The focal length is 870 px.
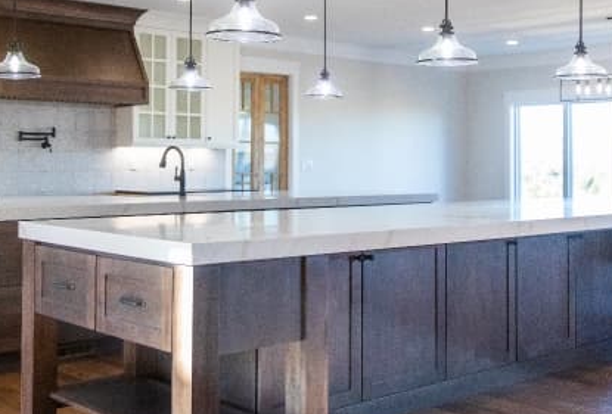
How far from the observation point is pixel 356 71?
1035cm

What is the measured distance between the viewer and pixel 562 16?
8129 mm

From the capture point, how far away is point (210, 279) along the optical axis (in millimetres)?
2702

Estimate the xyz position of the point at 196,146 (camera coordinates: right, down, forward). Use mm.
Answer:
(-1066, -592, 8478)

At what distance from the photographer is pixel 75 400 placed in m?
3.34

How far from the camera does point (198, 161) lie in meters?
8.69

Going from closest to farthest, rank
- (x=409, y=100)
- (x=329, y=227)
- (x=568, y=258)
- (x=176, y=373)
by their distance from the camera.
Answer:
(x=176, y=373)
(x=329, y=227)
(x=568, y=258)
(x=409, y=100)

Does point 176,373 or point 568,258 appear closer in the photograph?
point 176,373

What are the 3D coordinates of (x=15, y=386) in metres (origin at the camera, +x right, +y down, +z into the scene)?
(-1.46, 0.90, 4.45)

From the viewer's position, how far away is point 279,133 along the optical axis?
9710 millimetres

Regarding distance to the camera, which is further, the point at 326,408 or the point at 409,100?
the point at 409,100

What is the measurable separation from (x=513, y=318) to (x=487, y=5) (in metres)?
3.83

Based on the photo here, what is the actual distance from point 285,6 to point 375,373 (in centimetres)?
452

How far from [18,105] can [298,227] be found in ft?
16.3

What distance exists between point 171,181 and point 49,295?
522cm

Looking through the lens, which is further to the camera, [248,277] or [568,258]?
[568,258]

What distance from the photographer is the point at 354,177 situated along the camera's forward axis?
34.5ft

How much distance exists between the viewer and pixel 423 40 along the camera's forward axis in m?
9.66

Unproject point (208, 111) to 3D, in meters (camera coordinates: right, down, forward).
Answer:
(-0.95, -0.94, 8.48)

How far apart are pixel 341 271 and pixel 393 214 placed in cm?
64

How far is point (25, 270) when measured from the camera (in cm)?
344

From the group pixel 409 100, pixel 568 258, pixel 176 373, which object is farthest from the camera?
pixel 409 100

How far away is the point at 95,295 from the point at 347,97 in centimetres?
751
